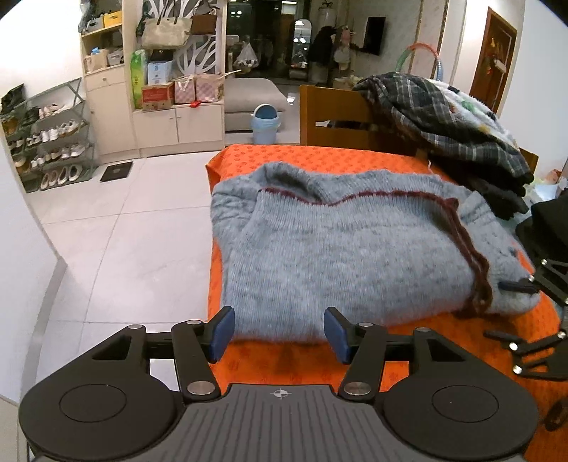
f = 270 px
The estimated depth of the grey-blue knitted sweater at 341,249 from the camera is 26.7 centimeters.
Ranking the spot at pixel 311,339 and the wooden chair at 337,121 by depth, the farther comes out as the wooden chair at 337,121.
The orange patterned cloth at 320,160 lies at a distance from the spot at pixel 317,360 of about 41.1 centimeters.
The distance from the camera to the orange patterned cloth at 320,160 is 52.7 centimeters.
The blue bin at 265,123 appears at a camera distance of 213.8 centimeters.
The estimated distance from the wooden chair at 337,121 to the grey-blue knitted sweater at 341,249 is 58.6 centimeters.
